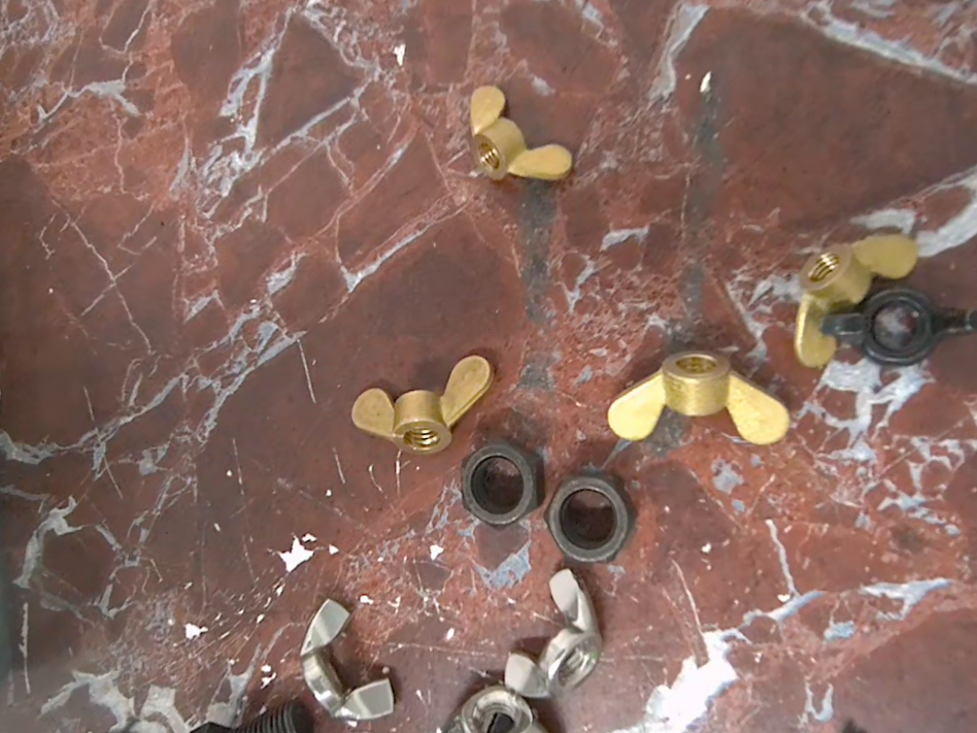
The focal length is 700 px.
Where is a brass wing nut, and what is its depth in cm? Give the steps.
Position in the image: (698, 384)
Edges: (621, 395), (776, 399)
Apparent size = √((776 − 621)² + (399 − 395)²) = 155 px
Actual size ≈ 4.2 cm
Distance from the camera = focal length × actual size / apparent size = 700 × 4.2 / 155 = 19.0 cm
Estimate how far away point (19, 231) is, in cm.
28.8
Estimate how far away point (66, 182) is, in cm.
28.2
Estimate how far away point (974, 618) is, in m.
0.18
